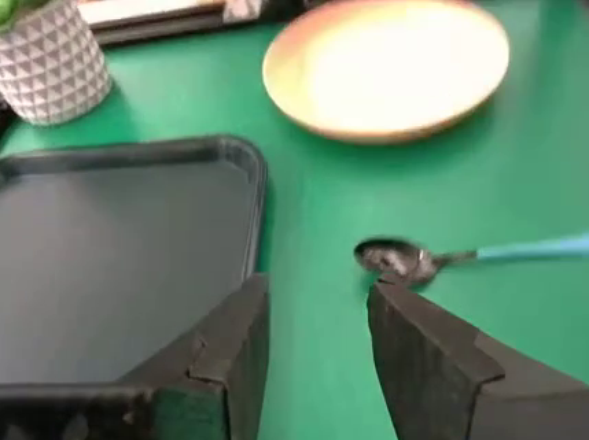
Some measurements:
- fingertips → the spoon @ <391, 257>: 258 mm
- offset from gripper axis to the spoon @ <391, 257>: right: 80 mm / down: 95 mm
